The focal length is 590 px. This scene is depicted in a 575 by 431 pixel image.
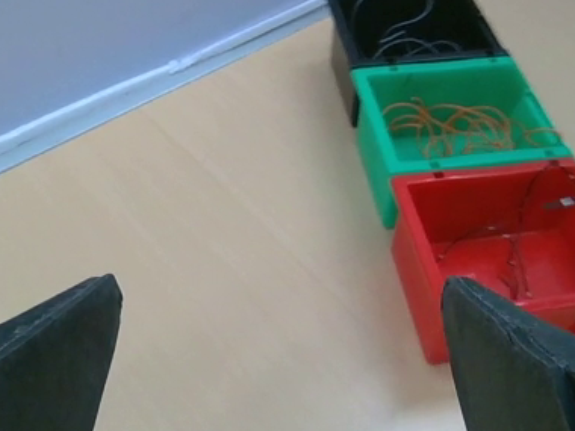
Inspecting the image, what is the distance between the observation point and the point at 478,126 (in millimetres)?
535

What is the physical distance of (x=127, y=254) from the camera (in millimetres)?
465

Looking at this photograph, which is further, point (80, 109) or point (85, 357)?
point (80, 109)

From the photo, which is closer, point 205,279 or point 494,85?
point 205,279

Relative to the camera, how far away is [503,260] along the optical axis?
461 mm

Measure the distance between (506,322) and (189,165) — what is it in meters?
0.44

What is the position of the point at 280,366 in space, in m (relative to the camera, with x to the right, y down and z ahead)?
(-0.005, 0.104, 0.408)

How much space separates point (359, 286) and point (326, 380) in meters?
0.08

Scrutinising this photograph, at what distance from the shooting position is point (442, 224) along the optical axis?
0.45 metres

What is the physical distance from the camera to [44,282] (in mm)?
448

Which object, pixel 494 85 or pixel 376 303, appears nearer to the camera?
pixel 376 303

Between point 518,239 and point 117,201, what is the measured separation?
33.1 centimetres

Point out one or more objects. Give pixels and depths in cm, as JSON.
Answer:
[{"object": "red bin", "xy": [527, 260], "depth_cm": 46.1}]

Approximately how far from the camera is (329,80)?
604mm

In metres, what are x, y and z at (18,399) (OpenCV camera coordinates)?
(-0.044, 0.030, 0.098)

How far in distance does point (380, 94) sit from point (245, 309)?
0.21 meters

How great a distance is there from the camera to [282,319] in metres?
0.43

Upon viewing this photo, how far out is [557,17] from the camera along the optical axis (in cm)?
68.8
